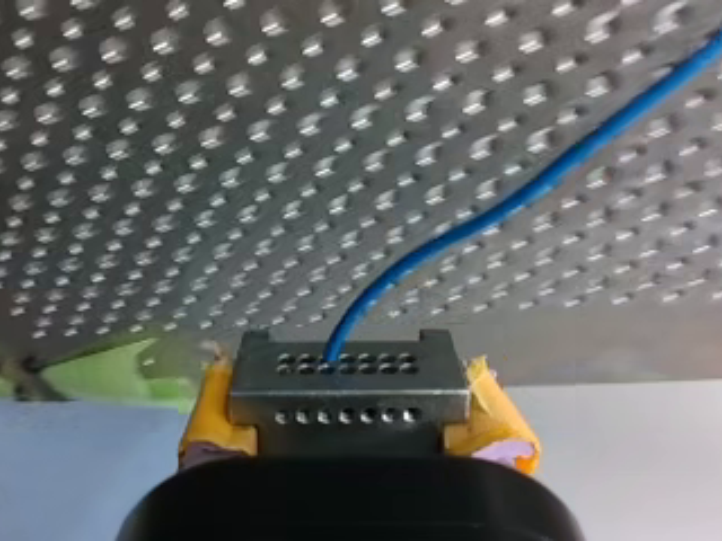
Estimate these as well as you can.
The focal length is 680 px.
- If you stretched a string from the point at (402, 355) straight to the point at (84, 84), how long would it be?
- My estimate is 18.6 cm.
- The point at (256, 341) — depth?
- Its depth is about 12.8 cm.
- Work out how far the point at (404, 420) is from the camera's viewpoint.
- It's 11.6 cm away.
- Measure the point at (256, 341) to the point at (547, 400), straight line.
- I get 28.8 cm.
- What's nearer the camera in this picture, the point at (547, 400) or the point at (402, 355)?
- Looks like the point at (402, 355).
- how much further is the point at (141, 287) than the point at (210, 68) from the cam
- Close to 9.3 cm.
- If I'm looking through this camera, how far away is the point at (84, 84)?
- About 24.8 cm from the camera.
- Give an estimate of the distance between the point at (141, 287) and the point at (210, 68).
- 13.5 cm or so.
